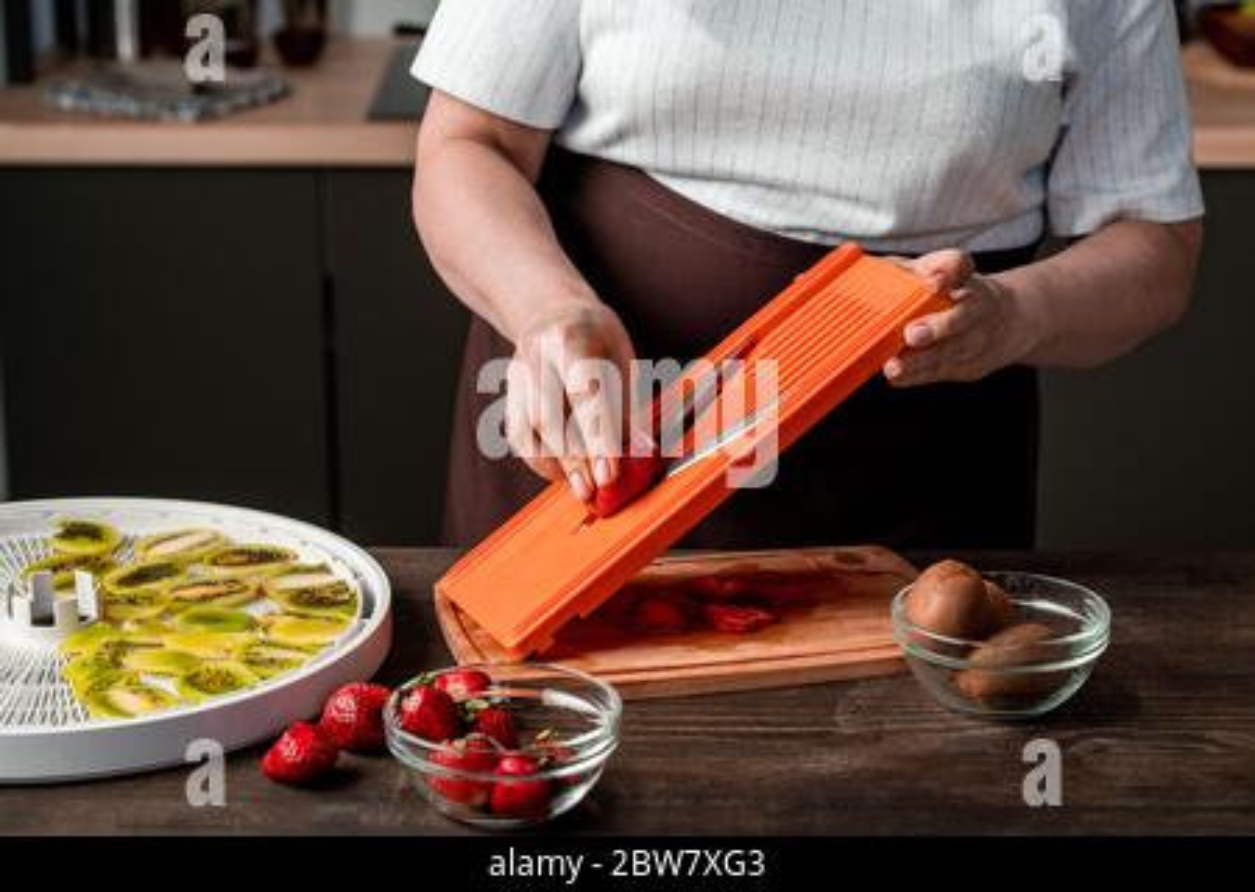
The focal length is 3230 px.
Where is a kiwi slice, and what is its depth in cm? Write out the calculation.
Pixel: (246, 561)
Opposite edges: (202, 564), (294, 558)
Span in the image = √((294 - 202)² + (564 - 558)²) = 92 px
Actual span ≈ 5.5 cm
Depth = focal length × actual span / span in the image = 3230 × 5.5 / 92 = 193.1 cm
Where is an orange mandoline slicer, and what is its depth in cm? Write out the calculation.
Pixel: (614, 547)
Opposite edges: (481, 625), (910, 274)
Span in the image = √((910 - 481)² + (625 - 274)²) = 554 px
Actual span ≈ 31.8 cm
Depth = focal length × actual span / span in the image = 3230 × 31.8 / 554 = 185.4 cm
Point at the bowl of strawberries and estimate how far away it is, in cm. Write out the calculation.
Pixel: (503, 740)
Opposite edges: (389, 742), (617, 740)
Span in the image = √((617 - 389)² + (742 - 740)²) = 228 px
Actual span ≈ 11.7 cm
Depth = focal length × actual span / span in the image = 3230 × 11.7 / 228 = 165.8 cm
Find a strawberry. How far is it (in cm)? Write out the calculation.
Pixel: (299, 756)
Opposite edges: (263, 770), (333, 745)
Span in the image = √((333 - 263)² + (770 - 745)²) = 74 px
Actual span ≈ 3.8 cm
Depth = focal length × actual span / span in the image = 3230 × 3.8 / 74 = 165.9 cm
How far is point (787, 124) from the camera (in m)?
2.090
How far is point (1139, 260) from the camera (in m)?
2.108
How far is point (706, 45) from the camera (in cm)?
207.7
